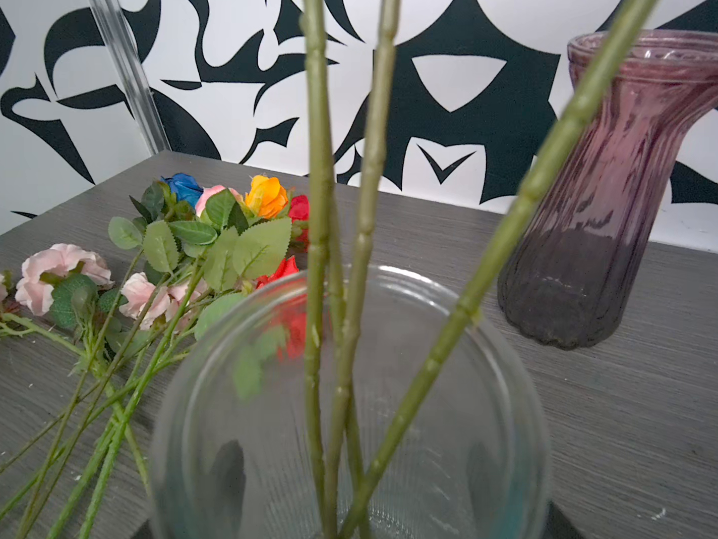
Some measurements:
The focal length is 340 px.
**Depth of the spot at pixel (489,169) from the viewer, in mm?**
475 mm

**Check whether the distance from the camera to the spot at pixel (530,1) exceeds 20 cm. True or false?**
true

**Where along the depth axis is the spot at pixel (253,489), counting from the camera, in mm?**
106 mm

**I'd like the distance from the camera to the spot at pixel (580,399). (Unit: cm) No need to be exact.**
26 cm

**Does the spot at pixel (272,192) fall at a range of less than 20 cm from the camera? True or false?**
false

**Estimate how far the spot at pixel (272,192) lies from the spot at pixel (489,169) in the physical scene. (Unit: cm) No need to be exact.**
30 cm

